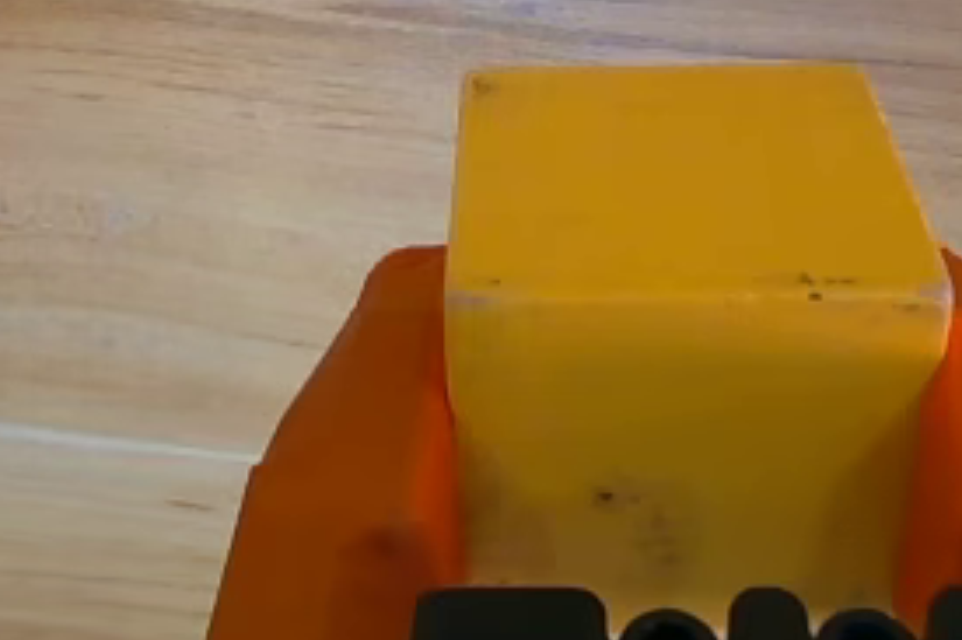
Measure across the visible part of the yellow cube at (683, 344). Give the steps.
Physical span ≈ 4.2 cm
Opposite edges: (449, 344), (942, 344)
Span in pixels = 942 - 449 = 493 px
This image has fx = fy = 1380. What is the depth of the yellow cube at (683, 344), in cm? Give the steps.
Distance = focal length * physical span / span in pixels = 1380 * 4.2 / 493 = 11.8 cm
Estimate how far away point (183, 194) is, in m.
0.24
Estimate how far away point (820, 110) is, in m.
0.14
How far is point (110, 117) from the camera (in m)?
0.24
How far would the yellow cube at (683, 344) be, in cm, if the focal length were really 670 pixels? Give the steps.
Distance = focal length * physical span / span in pixels = 670 * 4.2 / 493 = 5.7 cm
